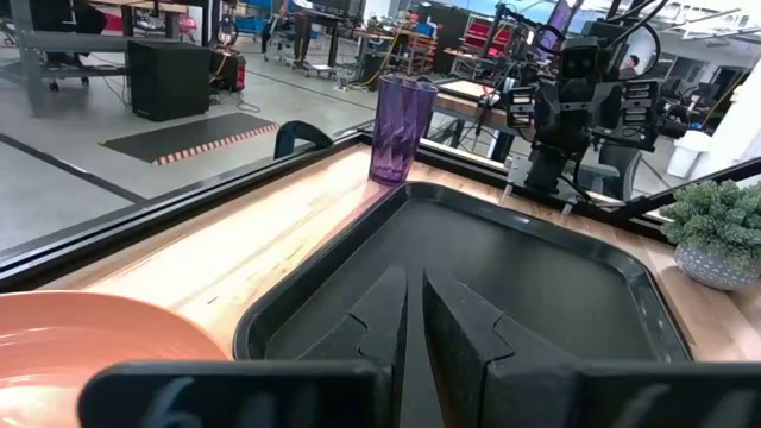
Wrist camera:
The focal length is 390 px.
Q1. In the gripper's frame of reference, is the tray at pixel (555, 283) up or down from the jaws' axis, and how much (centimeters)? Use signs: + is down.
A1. 17.4

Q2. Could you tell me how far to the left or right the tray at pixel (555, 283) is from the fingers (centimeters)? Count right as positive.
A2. 19.4

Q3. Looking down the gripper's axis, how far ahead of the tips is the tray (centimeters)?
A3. 30.7

